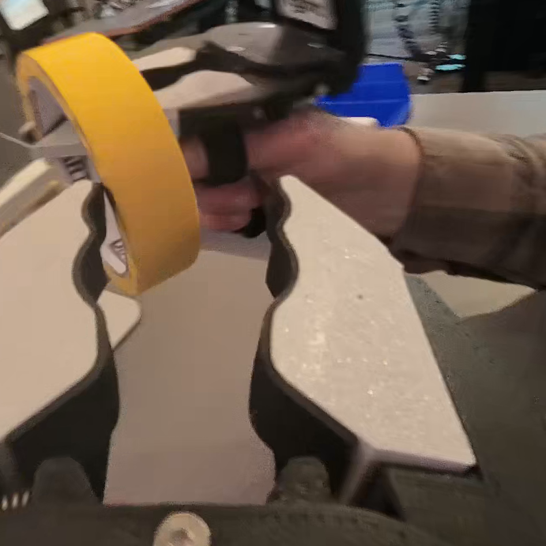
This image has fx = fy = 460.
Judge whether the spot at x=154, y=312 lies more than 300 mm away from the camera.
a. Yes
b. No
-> a
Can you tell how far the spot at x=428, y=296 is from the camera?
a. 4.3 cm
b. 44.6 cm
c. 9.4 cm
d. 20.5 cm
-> c
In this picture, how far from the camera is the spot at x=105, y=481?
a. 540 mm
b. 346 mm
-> b
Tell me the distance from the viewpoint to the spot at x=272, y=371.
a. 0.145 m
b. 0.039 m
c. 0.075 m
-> c
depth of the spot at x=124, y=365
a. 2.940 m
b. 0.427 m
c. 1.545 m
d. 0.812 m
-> b
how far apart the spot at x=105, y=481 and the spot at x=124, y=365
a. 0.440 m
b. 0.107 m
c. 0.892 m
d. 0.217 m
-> b
